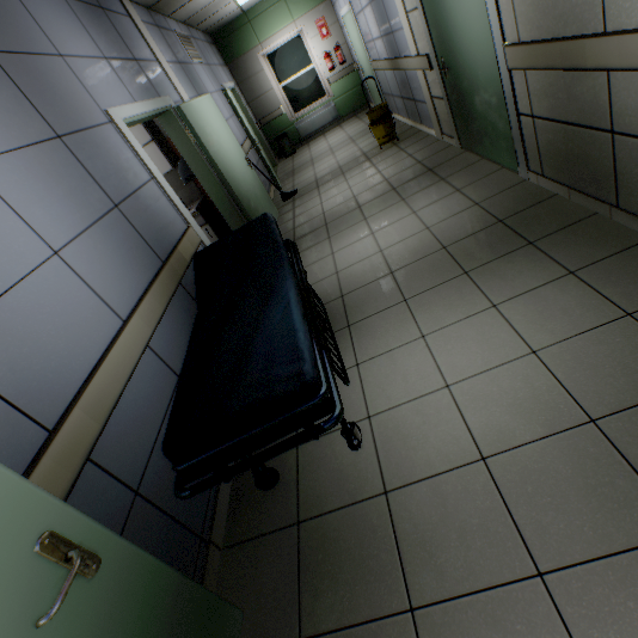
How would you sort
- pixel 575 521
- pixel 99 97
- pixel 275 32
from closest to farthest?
pixel 575 521 < pixel 99 97 < pixel 275 32

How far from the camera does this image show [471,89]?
3.91 meters

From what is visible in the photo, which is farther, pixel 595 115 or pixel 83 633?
pixel 595 115

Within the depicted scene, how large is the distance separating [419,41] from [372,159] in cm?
200

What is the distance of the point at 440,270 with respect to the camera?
3140mm

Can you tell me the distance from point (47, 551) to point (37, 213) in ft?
5.33

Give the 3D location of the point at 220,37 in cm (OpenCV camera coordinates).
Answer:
(-247, -705, 972)

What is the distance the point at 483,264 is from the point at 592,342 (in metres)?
1.09

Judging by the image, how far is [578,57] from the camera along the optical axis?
2.22 metres

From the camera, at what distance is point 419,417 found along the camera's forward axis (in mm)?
2143

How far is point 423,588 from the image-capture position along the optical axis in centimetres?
152

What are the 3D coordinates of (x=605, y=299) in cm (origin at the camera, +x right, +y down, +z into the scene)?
(162, -11, 216)

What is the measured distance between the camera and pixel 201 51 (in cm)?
774

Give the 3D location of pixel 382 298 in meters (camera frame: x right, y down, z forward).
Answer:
(0.54, -0.17, 3.23)

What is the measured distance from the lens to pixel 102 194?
2.56 meters

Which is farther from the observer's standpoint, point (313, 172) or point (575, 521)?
point (313, 172)

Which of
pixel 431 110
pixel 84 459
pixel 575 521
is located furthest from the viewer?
pixel 431 110

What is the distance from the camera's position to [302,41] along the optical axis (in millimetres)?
9997

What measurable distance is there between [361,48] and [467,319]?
8.28 m

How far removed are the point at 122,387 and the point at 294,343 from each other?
912mm

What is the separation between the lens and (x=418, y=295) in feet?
9.90

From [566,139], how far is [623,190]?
23.6 inches

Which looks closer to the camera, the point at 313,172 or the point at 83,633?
the point at 83,633
